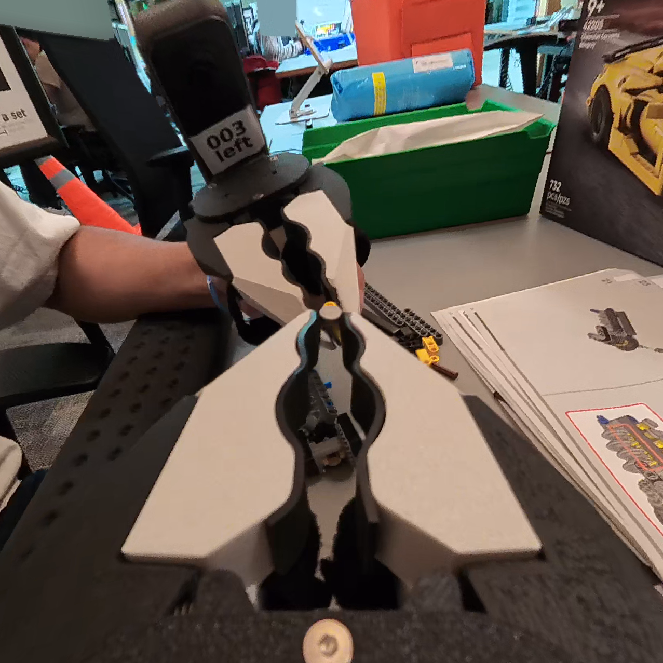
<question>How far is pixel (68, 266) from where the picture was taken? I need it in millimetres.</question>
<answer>414 millimetres</answer>
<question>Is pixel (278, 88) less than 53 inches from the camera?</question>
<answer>no</answer>
